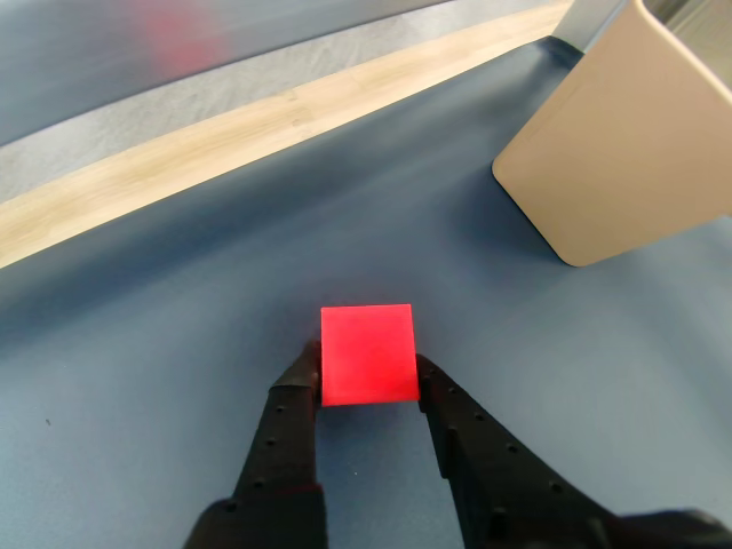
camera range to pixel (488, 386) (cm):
18.5
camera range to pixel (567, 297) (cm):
21.2
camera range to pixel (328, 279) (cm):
19.3
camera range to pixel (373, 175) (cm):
22.1
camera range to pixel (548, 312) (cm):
20.6
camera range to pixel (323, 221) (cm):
20.4
